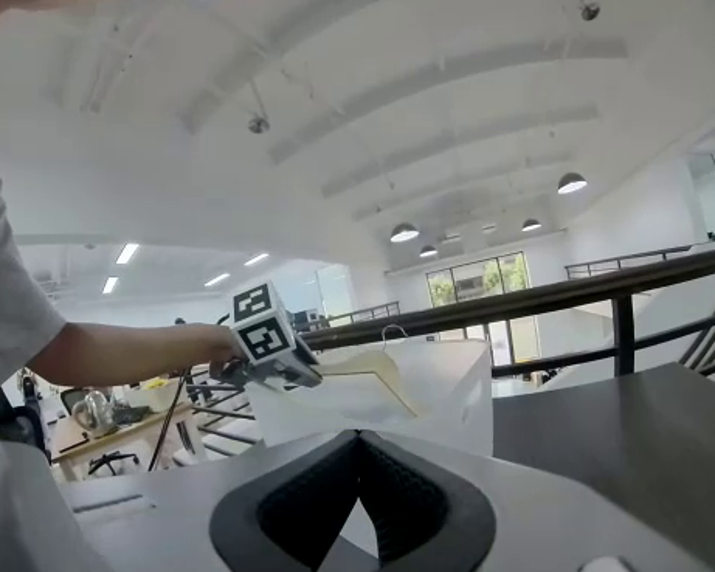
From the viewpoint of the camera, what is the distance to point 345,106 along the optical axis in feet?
9.35

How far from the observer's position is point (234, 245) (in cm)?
276.7

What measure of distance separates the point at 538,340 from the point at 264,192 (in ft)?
25.76

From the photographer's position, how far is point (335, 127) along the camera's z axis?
317.9 cm

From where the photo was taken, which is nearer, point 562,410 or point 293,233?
point 562,410

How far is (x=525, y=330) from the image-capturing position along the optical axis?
629.0 centimetres

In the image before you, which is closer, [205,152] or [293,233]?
[205,152]

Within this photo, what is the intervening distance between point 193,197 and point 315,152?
2097mm

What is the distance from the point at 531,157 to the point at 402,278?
4.91 metres

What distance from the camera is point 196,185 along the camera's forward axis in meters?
2.34

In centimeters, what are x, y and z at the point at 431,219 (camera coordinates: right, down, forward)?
(207.4, -189.7, 637.9)

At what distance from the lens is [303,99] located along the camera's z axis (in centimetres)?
259.8

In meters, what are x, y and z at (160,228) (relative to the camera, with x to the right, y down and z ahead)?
(-1.925, -0.610, 1.914)

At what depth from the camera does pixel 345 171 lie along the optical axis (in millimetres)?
4204

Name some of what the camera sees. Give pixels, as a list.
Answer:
- white vaulted ceiling (486,50)

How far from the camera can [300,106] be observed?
8.803ft

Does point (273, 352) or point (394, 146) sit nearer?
point (273, 352)

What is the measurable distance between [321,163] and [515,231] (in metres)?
5.28
